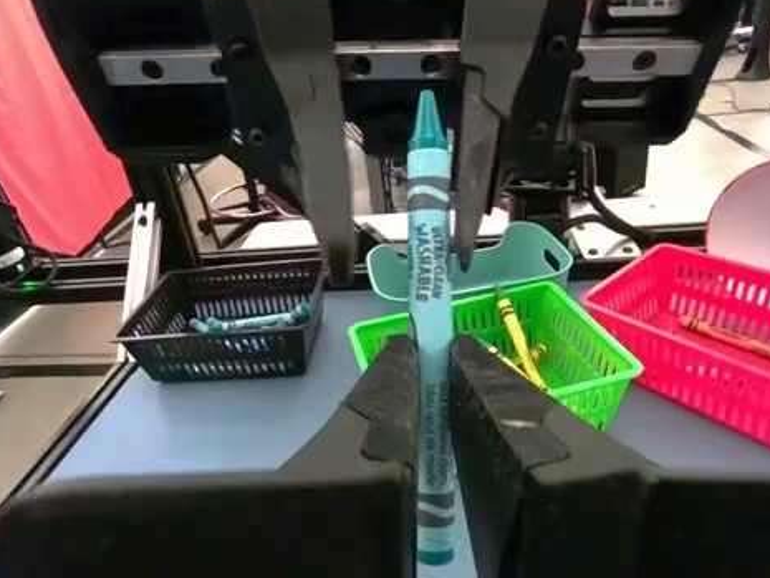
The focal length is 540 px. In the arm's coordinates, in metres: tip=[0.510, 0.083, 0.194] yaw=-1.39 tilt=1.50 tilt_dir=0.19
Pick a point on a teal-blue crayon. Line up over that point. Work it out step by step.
Teal-blue crayon: at (431, 149)
Where the gripper would land: (432, 368)
Error right in the picture ~ 0.005 m
Error up in the picture ~ 0.016 m
Picture right, in the arm's axes = (cos(yaw), sin(yaw)) = (cos(-1.39), sin(-1.39)) = (0.180, -0.984)
Picture up, in the arm's axes = (-sin(yaw), cos(yaw)) = (0.984, 0.180)
Move = error right * picture right + error up * picture up = 0.005 * (0.180, -0.984) + 0.016 * (0.984, 0.180) = (0.017, -0.002) m
New position = tip + move = (0.510, 0.083) + (0.017, -0.002) = (0.527, 0.081) m
Length of the move = sqrt(0.017**2 + (-0.002)**2) = 0.017 m
Lined up to begin with (within 0.02 m)? 0.017 < 0.02, so yes
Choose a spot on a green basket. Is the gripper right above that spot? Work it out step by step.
Green basket: at (596, 355)
Where the gripper would land: (432, 368)
Error right in the picture ~ 0.108 m
Error up in the picture ~ 0.194 m
Picture right, in the arm's axes = (cos(yaw), sin(yaw)) = (cos(-1.39), sin(-1.39)) = (0.180, -0.984)
Picture up, in the arm's axes = (-sin(yaw), cos(yaw)) = (0.984, 0.180)
Move = error right * picture right + error up * picture up = 0.108 * (0.180, -0.984) + 0.194 * (0.984, 0.180) = (0.210, -0.071) m
New position = tip + move = (0.510, 0.083) + (0.210, -0.071) = (0.720, 0.012) m
Length of the move = sqrt(0.210**2 + (-0.071)**2) = 0.222 m
Lined up (within 0.02 m)? 0.222 >= 0.02, so no
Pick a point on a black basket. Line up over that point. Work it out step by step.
Black basket: at (227, 290)
Where the gripper would land: (432, 368)
Error right in the picture ~ -0.171 m
Error up in the picture ~ 0.358 m
Picture right, in the arm's axes = (cos(yaw), sin(yaw)) = (cos(-1.39), sin(-1.39)) = (0.180, -0.984)
Picture up, in the arm's axes = (-sin(yaw), cos(yaw)) = (0.984, 0.180)
Move = error right * picture right + error up * picture up = -0.171 * (0.180, -0.984) + 0.358 * (0.984, 0.180) = (0.321, 0.233) m
New position = tip + move = (0.510, 0.083) + (0.321, 0.233) = (0.831, 0.316) m
Length of the move = sqrt(0.321**2 + 0.233**2) = 0.397 m
Lined up to begin with (within 0.02 m)? 0.397 >= 0.02, so no
